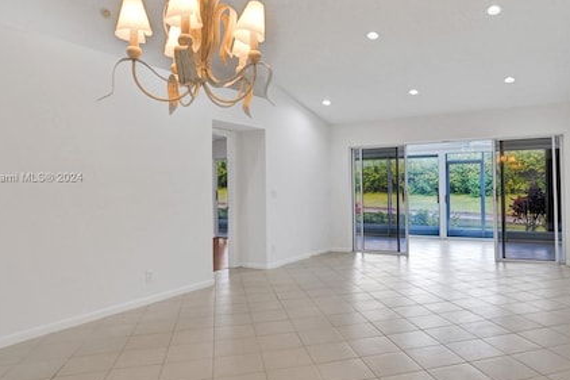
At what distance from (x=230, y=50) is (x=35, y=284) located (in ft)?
9.50

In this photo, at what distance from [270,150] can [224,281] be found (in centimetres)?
229

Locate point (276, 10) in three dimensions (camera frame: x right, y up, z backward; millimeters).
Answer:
(-81, 2169, -4729)

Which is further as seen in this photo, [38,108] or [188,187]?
[188,187]

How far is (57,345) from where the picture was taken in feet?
12.6

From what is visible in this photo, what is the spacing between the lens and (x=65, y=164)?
4.32 meters

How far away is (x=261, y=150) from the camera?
6804 millimetres

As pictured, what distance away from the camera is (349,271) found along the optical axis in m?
6.39

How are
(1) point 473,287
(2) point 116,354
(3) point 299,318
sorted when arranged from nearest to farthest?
(2) point 116,354 < (3) point 299,318 < (1) point 473,287

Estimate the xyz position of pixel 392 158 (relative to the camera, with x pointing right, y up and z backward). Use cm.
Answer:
(222, 64, -776)

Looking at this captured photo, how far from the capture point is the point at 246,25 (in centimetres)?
286

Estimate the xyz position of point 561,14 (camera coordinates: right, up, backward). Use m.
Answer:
(3.04, 1.94, -3.87)

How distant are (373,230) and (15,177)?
19.6ft

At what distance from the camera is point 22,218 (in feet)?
13.2

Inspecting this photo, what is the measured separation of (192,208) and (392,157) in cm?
415

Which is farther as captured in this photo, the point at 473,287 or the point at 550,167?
the point at 550,167

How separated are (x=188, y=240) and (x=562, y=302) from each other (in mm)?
4714

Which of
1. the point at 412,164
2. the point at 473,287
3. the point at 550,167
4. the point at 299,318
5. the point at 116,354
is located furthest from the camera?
the point at 412,164

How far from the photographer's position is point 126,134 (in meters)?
4.83

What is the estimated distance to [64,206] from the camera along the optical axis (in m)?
4.30

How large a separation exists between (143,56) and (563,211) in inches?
267

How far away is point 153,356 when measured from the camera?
3.47 metres
